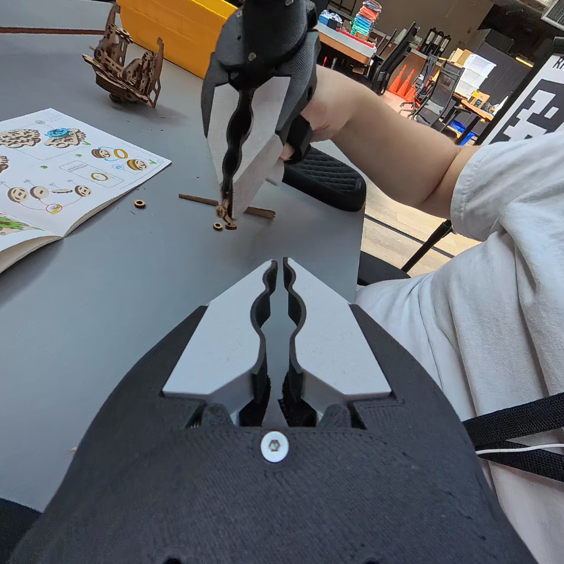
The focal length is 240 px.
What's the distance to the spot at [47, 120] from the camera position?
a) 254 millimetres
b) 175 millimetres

a

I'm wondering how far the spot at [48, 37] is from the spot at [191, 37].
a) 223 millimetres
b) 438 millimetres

a

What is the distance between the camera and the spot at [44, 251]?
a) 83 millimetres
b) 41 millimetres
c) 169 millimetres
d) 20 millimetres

c

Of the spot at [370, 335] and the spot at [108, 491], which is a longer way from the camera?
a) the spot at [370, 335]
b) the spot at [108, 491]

a

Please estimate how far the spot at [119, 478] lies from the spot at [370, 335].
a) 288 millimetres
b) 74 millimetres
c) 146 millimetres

b

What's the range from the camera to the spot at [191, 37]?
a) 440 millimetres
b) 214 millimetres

a

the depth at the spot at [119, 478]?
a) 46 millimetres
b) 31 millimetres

a

